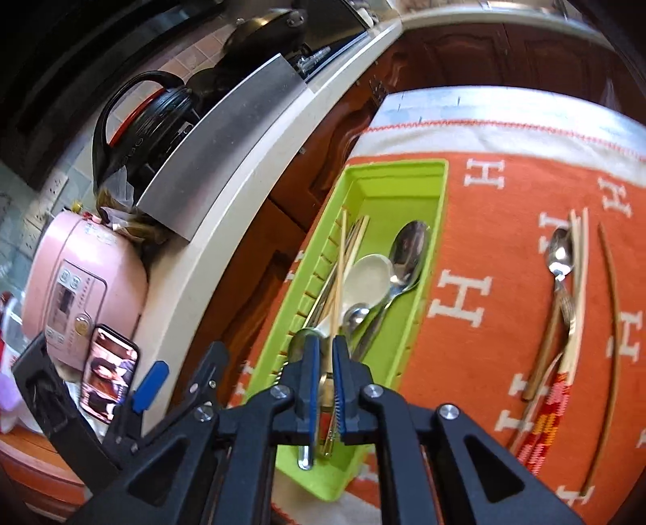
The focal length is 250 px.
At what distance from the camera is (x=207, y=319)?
0.292 meters

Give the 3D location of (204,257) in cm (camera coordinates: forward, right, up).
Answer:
(25.5, -13.4, 2.4)

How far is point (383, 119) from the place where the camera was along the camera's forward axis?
0.357 meters

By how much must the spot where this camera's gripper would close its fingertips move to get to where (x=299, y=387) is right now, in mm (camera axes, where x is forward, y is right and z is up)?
(-47, -10, -3)

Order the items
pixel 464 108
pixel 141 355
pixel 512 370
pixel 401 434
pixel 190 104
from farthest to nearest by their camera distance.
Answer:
pixel 190 104
pixel 464 108
pixel 141 355
pixel 512 370
pixel 401 434

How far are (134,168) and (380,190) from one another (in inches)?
15.44

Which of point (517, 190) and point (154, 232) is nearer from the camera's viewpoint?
point (517, 190)

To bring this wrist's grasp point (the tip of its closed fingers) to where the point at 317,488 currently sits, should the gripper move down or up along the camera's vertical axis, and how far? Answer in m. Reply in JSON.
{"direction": "down", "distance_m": 0.118}

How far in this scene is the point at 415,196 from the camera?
0.248 meters

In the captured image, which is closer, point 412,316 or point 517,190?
point 412,316

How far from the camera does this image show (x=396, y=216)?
25.2cm

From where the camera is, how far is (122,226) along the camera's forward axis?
26.0 centimetres

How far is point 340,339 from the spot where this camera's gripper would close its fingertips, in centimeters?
1.5

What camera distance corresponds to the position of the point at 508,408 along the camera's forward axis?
0.407 feet

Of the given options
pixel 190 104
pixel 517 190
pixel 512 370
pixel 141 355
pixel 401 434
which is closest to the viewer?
pixel 401 434

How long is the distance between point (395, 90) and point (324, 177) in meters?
0.402

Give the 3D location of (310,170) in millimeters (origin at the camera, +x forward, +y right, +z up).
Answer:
(369, -22, 173)

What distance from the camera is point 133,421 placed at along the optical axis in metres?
0.126

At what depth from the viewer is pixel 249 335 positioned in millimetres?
355

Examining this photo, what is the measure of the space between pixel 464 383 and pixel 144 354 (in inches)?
13.88

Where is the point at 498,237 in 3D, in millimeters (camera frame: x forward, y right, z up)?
(182, 159, 37)

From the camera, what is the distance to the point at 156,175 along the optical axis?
0.229m

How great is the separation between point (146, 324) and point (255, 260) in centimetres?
18.7

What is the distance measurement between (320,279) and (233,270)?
0.432 ft

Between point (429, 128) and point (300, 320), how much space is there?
1.036 feet

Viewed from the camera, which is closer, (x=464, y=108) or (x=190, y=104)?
(x=464, y=108)

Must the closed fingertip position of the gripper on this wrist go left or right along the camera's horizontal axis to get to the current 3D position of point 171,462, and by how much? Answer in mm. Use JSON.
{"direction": "left", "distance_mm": 46}
